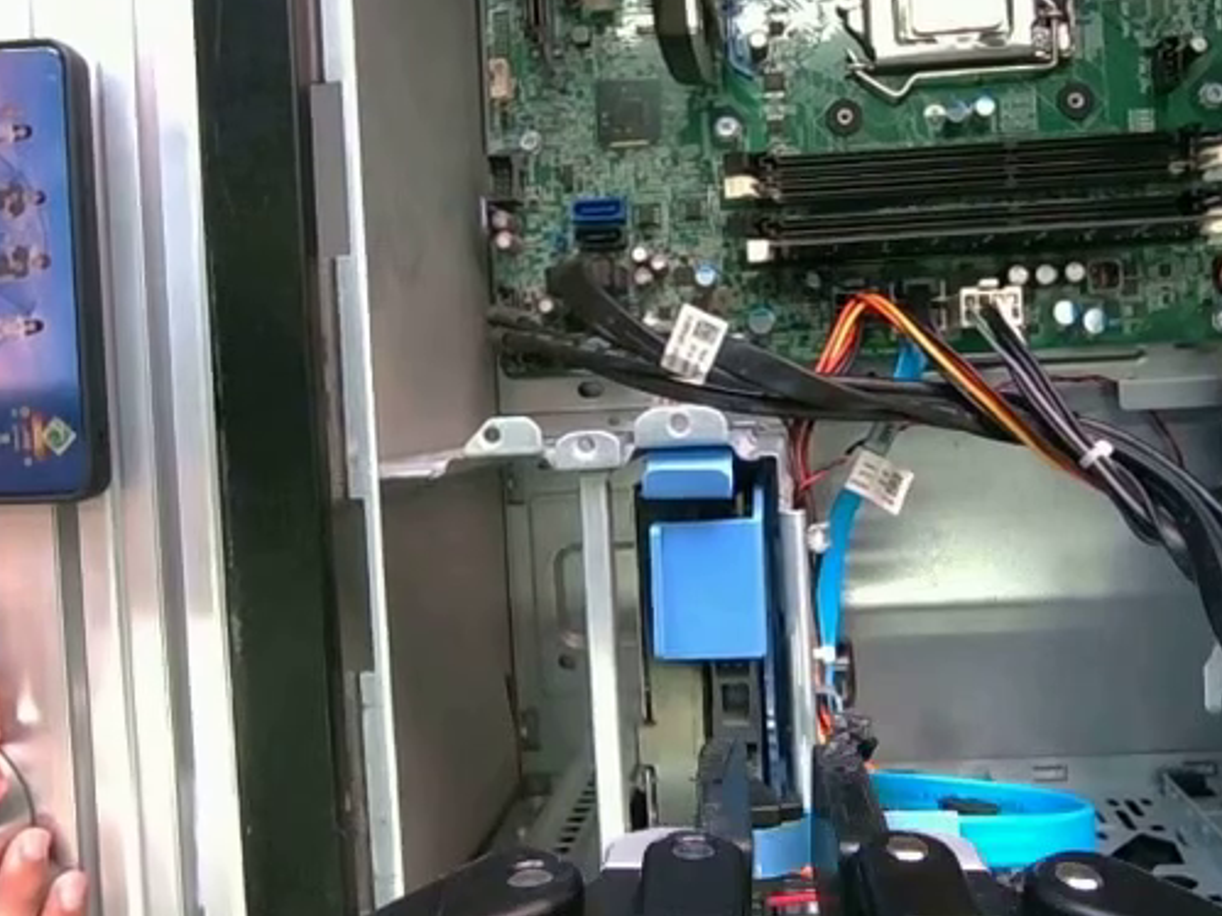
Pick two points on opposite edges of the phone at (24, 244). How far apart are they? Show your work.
True size ≈ 16.5 cm
Opposite edges: (24, 42), (24, 500)
Apparent size = 500 - 42 = 458 px
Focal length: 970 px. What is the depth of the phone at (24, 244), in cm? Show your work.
Depth = focal length · true size / apparent size = 970 · 16.5 / 458 = 34.9 cm
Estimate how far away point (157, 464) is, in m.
0.36
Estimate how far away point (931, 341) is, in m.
0.27
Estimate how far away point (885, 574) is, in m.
0.34
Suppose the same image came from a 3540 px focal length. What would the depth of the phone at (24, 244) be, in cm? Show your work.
Depth = focal length · true size / apparent size = 3540 · 16.5 / 458 = 127.5 cm
